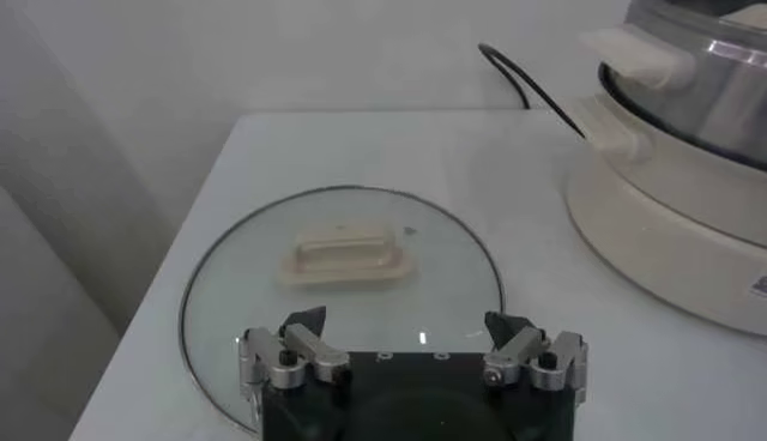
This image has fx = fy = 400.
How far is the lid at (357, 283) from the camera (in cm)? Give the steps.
Physical size ~ 27.1 cm
Edges: (180, 342), (481, 243)
Apparent size = sqrt((481 - 180)**2 + (342 - 243)**2) = 317 px
Depth = focal length * physical size / apparent size = 400 * 27.1 / 317 = 34.2 cm
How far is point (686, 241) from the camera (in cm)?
30.1
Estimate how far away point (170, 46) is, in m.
0.50
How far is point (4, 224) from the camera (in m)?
0.51
